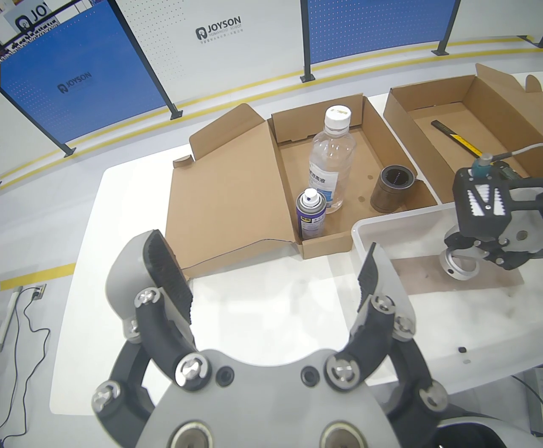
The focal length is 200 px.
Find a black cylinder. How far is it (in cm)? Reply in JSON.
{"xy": [396, 179], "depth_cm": 33.2}
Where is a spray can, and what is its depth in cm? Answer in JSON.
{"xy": [310, 203], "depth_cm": 28.2}
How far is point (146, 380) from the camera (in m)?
0.309
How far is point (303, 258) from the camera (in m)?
0.349
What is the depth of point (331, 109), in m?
0.242
